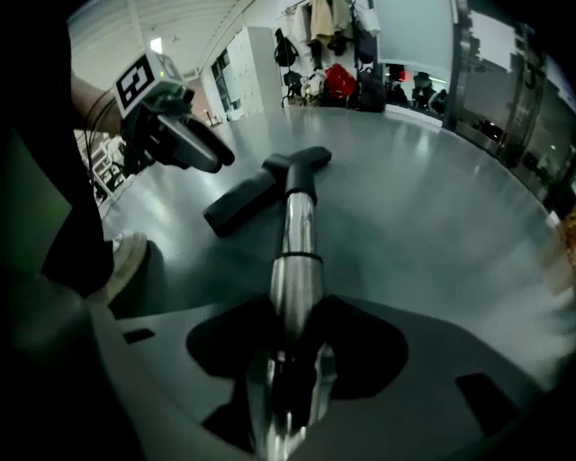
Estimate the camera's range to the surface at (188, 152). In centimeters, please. Approximately 13.3 centimeters.
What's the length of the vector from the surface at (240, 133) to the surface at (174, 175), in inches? The distance is about 19.4 inches.
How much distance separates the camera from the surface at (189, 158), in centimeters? The depth is 13.8 centimeters.
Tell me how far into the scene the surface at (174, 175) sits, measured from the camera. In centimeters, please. The surface at (174, 175) sits about 48.7 centimeters away.
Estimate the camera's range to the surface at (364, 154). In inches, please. Maybe 13.5 inches.
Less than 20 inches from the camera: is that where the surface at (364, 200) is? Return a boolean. True
